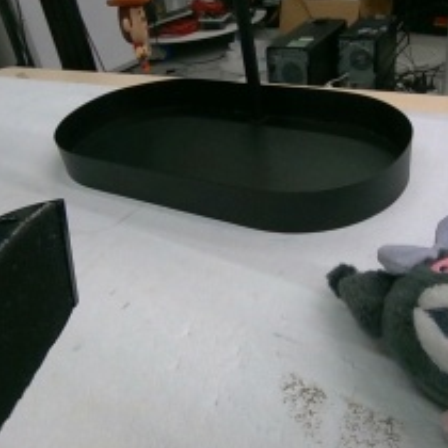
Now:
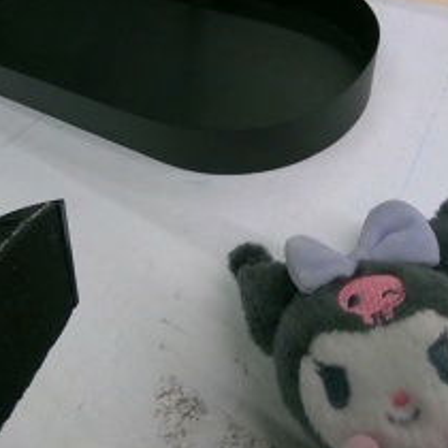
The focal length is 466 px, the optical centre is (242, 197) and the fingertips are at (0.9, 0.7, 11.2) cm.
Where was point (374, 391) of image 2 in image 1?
out of view
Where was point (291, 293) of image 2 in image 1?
[388, 285]
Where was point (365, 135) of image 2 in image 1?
[413, 200]
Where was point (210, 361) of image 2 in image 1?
[321, 360]
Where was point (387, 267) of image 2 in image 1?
out of view
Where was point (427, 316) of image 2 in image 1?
out of view
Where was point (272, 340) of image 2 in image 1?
[380, 319]
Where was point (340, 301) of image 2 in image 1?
[434, 270]
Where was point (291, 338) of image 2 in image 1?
[401, 299]
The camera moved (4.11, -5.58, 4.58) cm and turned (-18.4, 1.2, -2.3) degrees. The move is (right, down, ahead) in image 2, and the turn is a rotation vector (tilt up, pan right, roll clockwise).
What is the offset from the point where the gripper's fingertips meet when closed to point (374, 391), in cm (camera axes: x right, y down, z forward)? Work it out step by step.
Match in image 1: out of view, so can't triangulate
Depth by eye ~ 11.4 cm
Right of the camera = (x - centre x) * depth / focal length = (374 - 242) * 11.4 / 466 = 3.2 cm
Down from the camera = (y - centre y) * depth / focal length = (391 - 197) * 11.4 / 466 = 4.7 cm
From the fingertips = (right, down, depth) - fingertips = (3.2, 4.7, 11.4) - (0.9, 0.7, 11.2) = (2.3, 4.0, 0.2) cm
Between the fingers? no
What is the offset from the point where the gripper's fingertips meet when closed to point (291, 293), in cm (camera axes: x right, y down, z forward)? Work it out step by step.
Match in image 1: (388, 285)
Lens distortion: small
Without the rotation = (388, 285) rotated by (18.4, -1.2, 2.3) degrees = (375, 139)
Parallax in y = 139 - 293 = -154 px
Pixels from centre = 139 - 197 = -58 px
Depth = (focal length * move down - pixels from centre * move ahead) / parallax = (466 * (-5.58) - (-58) * 4.58) / (-154) = (-2600.28 - (-265.64)) / (-154) = -2334.64 / (-154) = 15.2 cm
Right of the camera = (x - centre x) * depth / focal length = (291 - 242) * 15.2 / 466 = 1.6 cm
Down from the camera = (y - centre y) * depth / focal length = (293 - 197) * 15.2 / 466 = 3.1 cm
From the fingertips = (right, down, depth) - fingertips = (1.6, 3.1, 15.2) - (0.9, 0.7, 11.2) = (0.7, 2.4, 4.0) cm
Between the fingers? no
